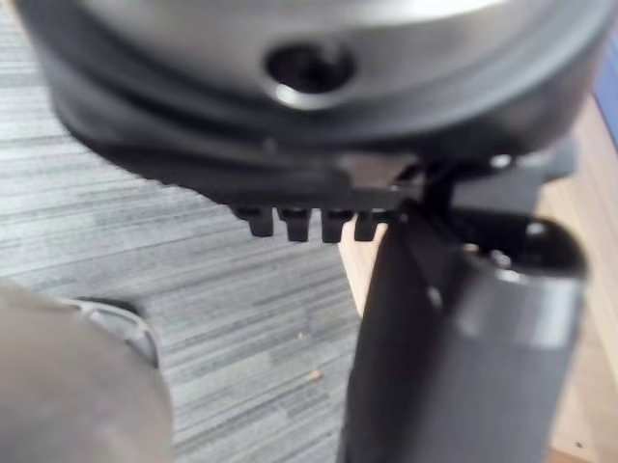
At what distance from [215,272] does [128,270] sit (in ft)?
0.46

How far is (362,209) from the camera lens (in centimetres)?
6.8

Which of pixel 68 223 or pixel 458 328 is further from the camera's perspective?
pixel 68 223

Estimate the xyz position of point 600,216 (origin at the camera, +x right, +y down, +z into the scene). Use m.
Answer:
(0.249, -0.031, 0.254)

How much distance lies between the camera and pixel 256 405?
0.55 meters

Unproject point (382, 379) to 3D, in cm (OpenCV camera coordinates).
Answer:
(1.3, 2.7, 6.1)

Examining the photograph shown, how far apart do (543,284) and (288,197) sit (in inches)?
1.84

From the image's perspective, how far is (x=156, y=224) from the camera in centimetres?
51.6

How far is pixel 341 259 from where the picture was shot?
0.65m

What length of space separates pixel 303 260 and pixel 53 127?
492 mm

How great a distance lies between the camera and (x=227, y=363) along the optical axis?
1.755 feet

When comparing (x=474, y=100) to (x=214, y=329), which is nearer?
(x=474, y=100)

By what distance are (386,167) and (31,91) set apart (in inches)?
27.57

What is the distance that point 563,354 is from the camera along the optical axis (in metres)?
0.04

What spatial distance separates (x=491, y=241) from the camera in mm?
55

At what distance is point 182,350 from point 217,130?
556mm

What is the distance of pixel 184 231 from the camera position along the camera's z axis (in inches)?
20.95

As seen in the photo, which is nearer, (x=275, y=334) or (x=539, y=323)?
(x=539, y=323)

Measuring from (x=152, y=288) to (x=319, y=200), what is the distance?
1.756 feet

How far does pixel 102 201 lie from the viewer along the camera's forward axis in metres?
0.49

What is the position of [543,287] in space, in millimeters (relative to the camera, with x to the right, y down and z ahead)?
(33, 5, 42)
